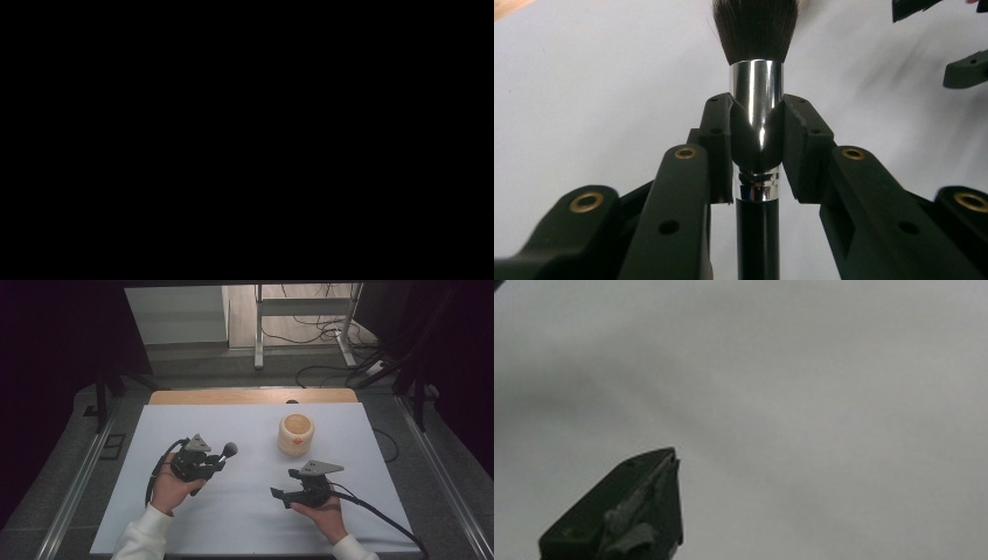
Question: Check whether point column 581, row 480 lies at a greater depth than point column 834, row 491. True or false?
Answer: true

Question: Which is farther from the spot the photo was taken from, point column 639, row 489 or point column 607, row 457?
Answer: point column 607, row 457

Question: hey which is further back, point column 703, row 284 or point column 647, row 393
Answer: point column 703, row 284

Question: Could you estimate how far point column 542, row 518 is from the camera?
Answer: 0.233 meters

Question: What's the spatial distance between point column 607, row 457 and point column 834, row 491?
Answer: 0.126 meters

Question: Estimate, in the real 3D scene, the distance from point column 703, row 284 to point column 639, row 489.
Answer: 0.295 meters

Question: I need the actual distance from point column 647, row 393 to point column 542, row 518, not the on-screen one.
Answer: 0.089 meters

